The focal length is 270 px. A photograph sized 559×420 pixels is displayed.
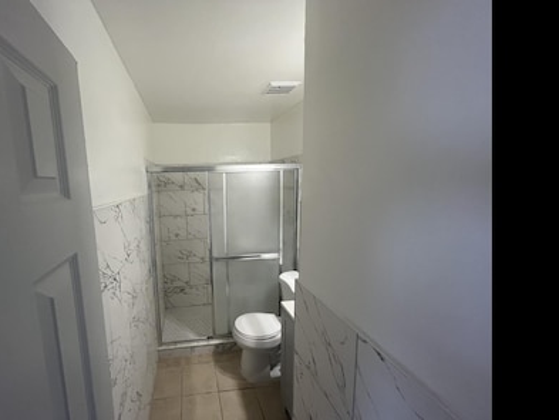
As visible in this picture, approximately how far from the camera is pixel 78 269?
1.68ft

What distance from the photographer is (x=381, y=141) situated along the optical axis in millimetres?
677

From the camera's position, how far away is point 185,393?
5.80 ft

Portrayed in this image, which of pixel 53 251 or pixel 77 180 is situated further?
pixel 77 180

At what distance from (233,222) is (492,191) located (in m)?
2.16

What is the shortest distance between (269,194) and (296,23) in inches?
59.2

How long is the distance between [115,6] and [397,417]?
4.68ft

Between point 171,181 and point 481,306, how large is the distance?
2483 millimetres

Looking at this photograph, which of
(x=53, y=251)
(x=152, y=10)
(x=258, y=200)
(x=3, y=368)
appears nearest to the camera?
(x=3, y=368)

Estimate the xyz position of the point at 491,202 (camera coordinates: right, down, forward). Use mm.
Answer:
(295, -10, 486)

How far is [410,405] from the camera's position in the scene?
64 centimetres

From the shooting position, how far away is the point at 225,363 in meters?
2.14

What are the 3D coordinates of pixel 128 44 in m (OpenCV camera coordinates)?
(-0.67, -0.74, 1.11)

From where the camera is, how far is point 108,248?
3.07 feet

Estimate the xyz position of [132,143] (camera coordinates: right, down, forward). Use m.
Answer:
(-0.87, -0.41, 1.50)

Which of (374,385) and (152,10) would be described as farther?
(152,10)

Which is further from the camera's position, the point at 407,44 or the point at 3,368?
the point at 407,44

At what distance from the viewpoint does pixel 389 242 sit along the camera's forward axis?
2.22 ft

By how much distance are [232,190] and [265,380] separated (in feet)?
4.90

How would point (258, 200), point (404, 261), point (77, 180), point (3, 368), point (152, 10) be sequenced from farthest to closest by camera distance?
point (258, 200) → point (152, 10) → point (404, 261) → point (77, 180) → point (3, 368)

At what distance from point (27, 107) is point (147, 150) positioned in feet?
6.29

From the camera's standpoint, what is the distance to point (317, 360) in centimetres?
100

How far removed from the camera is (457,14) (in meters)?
0.50
